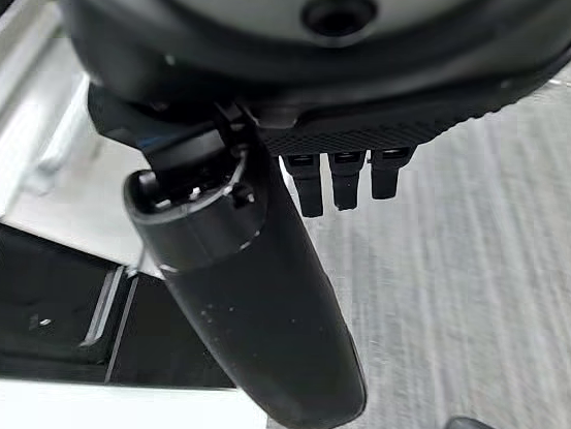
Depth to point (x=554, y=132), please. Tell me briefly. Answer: About 589 mm.
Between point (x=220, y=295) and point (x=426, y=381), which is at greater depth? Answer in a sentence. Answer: It's point (x=426, y=381).
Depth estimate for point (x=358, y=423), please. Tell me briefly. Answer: Close to 526 mm.
